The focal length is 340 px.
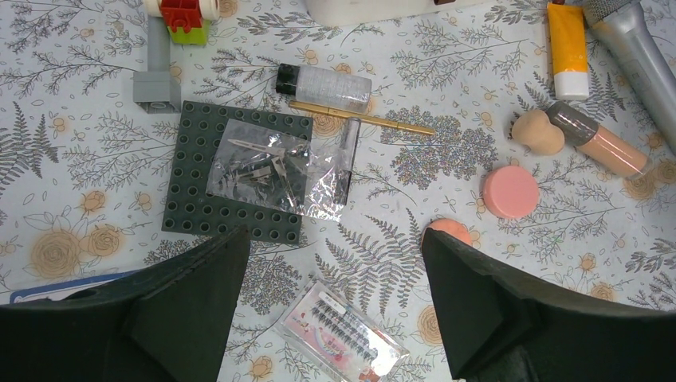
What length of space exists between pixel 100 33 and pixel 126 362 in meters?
0.39

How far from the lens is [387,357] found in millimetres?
330

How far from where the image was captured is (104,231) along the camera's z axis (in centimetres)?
31.6

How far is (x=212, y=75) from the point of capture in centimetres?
34.7

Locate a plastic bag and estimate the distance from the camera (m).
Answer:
(279,166), 0.321 m

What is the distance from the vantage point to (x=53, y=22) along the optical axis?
33.5 cm

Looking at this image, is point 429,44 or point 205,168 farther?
point 429,44

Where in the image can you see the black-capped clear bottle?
(323, 84)

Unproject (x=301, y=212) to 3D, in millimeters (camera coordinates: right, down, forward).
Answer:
(-36, 16, 323)

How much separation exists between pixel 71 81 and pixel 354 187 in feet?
0.97

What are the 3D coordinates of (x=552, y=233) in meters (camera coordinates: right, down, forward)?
(0.231, 0.042, 0.369)

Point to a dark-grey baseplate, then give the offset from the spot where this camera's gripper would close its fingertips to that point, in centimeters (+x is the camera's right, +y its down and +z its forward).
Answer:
(191,183), offset (-13.6, -2.9, 16.9)

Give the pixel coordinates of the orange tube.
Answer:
(567, 39)

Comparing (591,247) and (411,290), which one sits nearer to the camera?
(411,290)

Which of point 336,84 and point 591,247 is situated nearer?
point 336,84

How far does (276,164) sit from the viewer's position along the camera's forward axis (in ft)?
1.05

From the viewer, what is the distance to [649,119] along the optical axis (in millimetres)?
402

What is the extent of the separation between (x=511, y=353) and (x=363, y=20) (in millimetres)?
376

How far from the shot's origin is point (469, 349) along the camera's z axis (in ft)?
0.32

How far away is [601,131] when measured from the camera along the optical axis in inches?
14.09

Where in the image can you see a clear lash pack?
[343, 334]

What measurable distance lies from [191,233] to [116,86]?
167 mm

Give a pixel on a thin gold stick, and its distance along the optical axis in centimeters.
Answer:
[363, 118], 35.7 centimeters
